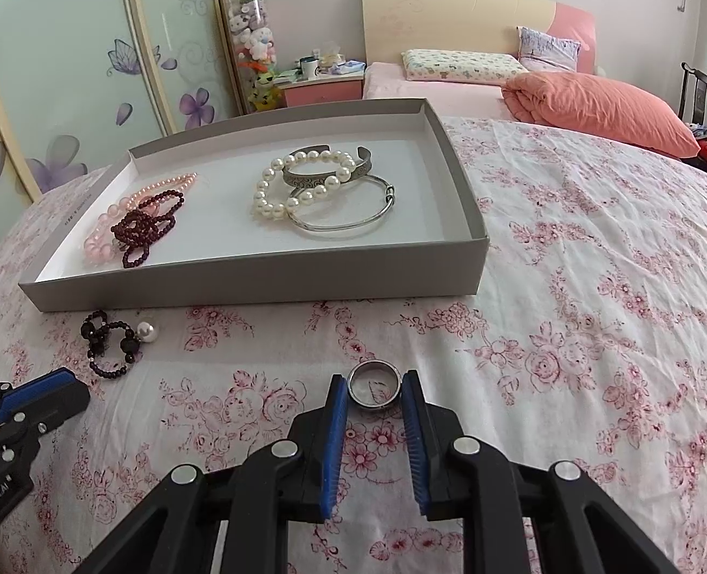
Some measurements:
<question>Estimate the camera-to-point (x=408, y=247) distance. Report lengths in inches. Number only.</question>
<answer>5.1</answer>
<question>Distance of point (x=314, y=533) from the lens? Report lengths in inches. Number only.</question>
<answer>3.6</answer>
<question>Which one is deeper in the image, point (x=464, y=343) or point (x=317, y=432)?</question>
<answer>point (x=464, y=343)</answer>
